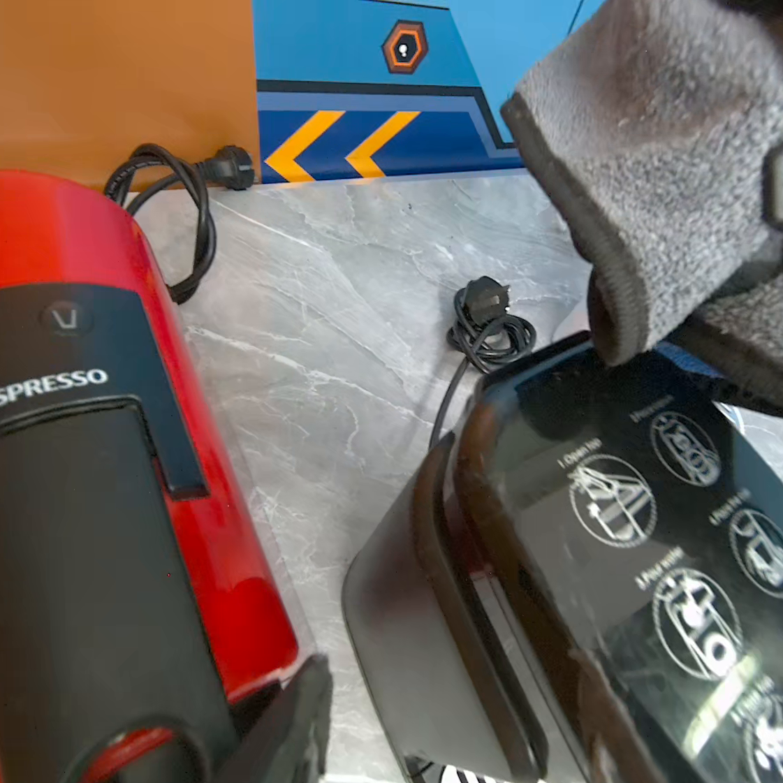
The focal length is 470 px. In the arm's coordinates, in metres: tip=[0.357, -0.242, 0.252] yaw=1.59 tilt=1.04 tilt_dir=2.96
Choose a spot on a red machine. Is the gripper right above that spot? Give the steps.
Red machine: pixel (21, 364)
Spot straight below the gripper: (337, 702)
Gap right in the picture ≈ -0.114 m
Gap up in the picture ≈ 0.071 m
Picture right, in the arm's axes = (cos(yaw), sin(yaw)) = (cos(1.59), sin(1.59)) = (-0.019, 1.000)
Picture up, in the arm's axes = (-sin(yaw), cos(yaw)) = (-1.000, -0.019)
Move = gap right × picture right + gap up × picture up = -0.114 × (-0.019, 1.000) + 0.071 × (-1.000, -0.019) = (-0.069, -0.115) m
Goal = tip + move = (0.357, -0.242) + (-0.069, -0.115) = (0.288, -0.357) m
Length of the move = √((-0.069)² + (-0.115)²) = 0.134 m
Lined up (within 0.02 m)? 0.134 ≥ 0.02, so no
